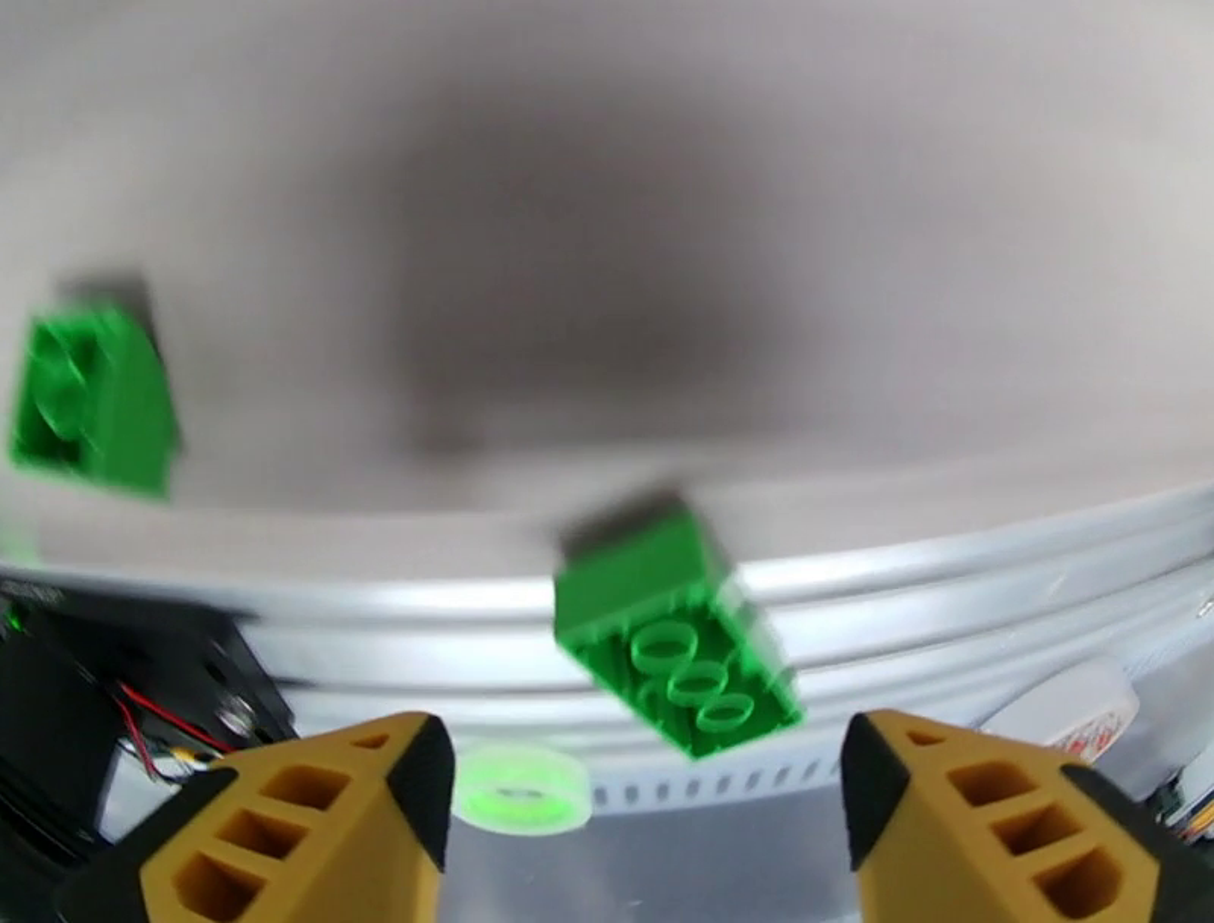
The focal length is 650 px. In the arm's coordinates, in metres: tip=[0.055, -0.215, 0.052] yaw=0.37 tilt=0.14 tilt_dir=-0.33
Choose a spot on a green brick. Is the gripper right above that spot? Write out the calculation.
Green brick: pixel (654, 617)
Where the gripper would land: (624, 633)
Gap right in the image ≈ 0.006 m
Gap up in the image ≈ 0.003 m
Image right, in the arm's axes = (cos(yaw), sin(yaw)) = (cos(0.37), sin(0.37)) = (0.932, 0.362)
Image up, in the arm's axes = (-sin(yaw), cos(yaw)) = (-0.362, 0.932)
Move = gap right × image right + gap up × image up = 0.006 × (0.932, 0.362) + 0.003 × (-0.362, 0.932) = (0.005, 0.005) m
Target = tip + move = (0.055, -0.215) + (0.005, 0.005) = (0.060, -0.210) m
Distance to move = √(0.005² + 0.005²) = 0.007 m
Lined up (within 0.02 m)? 0.007 < 0.02, so yes
